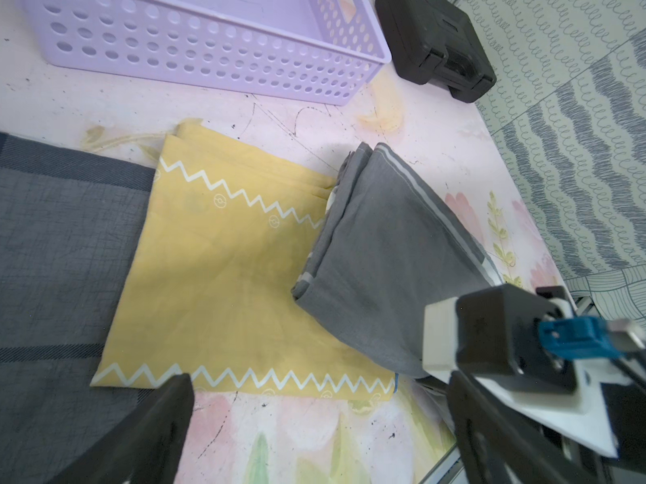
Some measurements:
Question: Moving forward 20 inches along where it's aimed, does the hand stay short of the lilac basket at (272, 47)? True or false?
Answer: false

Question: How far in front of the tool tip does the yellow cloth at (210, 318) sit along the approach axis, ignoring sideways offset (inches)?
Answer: 3.6 inches

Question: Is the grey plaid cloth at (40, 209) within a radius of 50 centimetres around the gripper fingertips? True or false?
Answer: true

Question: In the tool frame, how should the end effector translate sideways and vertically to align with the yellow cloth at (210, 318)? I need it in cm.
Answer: left 8.2 centimetres, then down 5.4 centimetres

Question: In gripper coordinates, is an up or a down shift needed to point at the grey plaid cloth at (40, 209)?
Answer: up

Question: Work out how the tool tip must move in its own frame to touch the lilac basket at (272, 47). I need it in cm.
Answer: left 4.6 centimetres, then up 12.1 centimetres, then forward 24.6 centimetres

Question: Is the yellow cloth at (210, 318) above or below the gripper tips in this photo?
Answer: above

